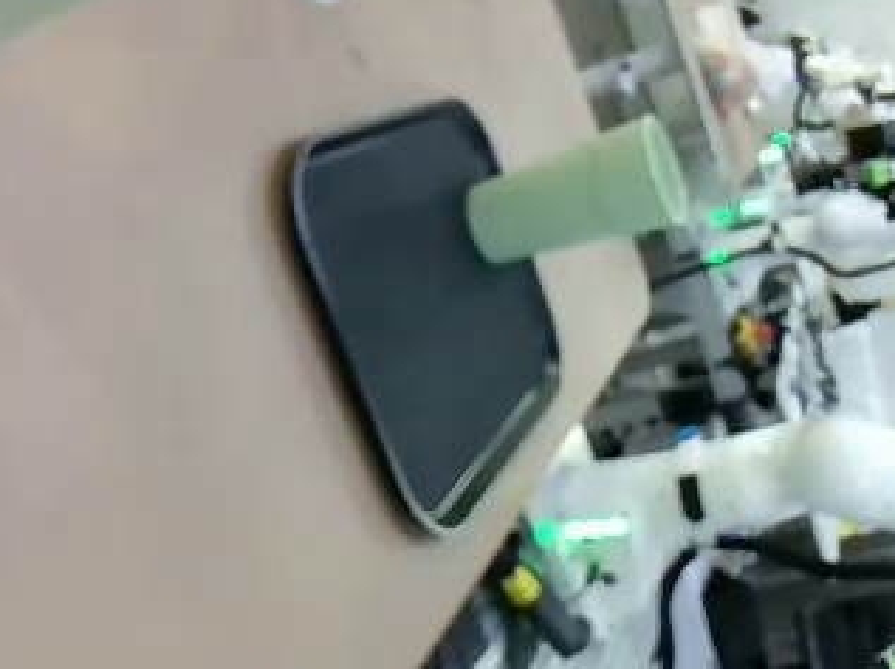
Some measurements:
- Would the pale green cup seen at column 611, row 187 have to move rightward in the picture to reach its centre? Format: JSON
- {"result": "no"}
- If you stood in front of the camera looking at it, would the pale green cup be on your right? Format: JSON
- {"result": "no"}
